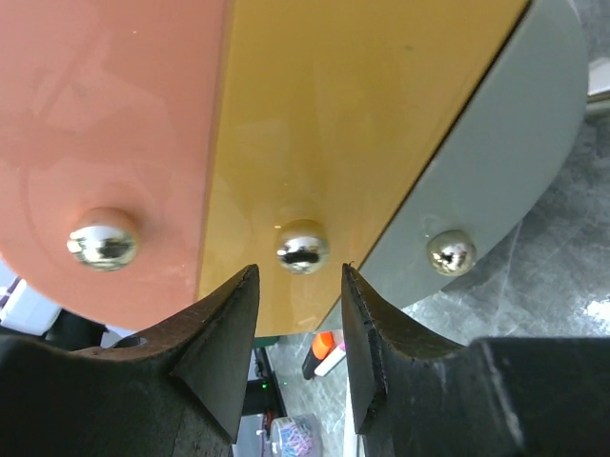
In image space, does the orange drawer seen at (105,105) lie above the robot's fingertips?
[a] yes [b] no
a
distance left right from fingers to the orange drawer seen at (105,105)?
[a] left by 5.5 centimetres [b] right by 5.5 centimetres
a
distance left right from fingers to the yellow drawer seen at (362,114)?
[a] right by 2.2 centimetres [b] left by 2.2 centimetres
a
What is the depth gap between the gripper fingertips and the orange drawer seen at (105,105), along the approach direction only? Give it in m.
0.014 metres
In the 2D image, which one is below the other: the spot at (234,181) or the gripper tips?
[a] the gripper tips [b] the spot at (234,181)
a
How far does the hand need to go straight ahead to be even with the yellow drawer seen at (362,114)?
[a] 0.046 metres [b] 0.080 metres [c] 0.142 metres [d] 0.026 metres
d
